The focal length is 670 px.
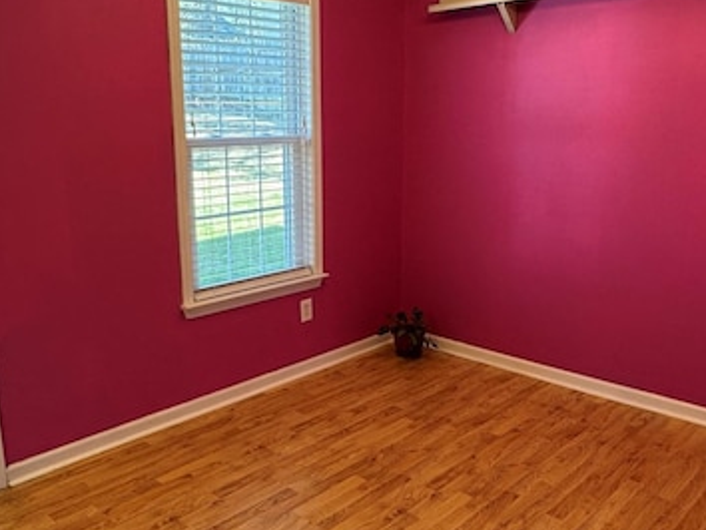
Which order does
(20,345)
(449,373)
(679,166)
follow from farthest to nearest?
(449,373)
(679,166)
(20,345)

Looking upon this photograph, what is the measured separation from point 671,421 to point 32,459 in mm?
2773

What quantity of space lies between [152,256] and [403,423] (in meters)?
1.36

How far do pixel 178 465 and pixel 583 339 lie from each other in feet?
6.76

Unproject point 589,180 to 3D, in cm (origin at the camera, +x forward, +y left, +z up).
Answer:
(327, -114, 41)

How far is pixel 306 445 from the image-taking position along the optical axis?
2.91 meters

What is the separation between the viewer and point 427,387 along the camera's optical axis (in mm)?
3518

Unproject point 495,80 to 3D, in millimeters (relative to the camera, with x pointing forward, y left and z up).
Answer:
(3506, -736, 953)

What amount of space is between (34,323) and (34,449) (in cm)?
51

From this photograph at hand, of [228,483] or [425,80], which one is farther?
[425,80]

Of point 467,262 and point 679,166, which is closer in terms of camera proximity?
point 679,166

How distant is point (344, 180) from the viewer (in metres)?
3.67

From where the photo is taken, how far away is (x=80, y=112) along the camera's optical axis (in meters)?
2.56

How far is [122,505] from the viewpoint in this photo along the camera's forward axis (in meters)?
2.45

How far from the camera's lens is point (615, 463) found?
9.02 ft

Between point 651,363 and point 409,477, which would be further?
point 651,363

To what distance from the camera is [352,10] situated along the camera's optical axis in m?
3.52

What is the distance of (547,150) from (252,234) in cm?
153

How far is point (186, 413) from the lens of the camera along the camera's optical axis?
3137 mm

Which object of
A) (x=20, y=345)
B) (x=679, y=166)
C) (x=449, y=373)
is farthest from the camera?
(x=449, y=373)

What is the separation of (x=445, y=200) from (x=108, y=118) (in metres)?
1.93

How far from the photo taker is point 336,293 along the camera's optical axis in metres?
3.78

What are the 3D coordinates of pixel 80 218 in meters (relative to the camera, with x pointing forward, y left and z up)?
(2.62, 1.07, 0.18)
